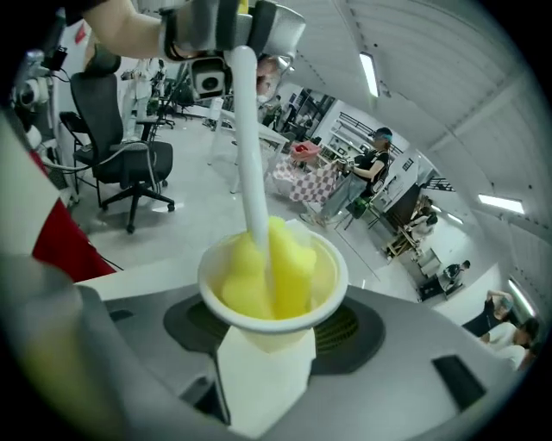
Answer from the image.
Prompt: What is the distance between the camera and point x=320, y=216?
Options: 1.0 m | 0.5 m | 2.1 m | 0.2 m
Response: 2.1 m

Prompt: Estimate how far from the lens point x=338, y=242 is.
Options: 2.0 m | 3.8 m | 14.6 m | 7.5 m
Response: 2.0 m

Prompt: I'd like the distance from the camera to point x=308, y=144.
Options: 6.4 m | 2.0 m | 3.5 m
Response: 3.5 m

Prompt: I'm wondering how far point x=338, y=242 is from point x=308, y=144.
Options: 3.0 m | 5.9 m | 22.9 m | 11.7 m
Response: 3.0 m

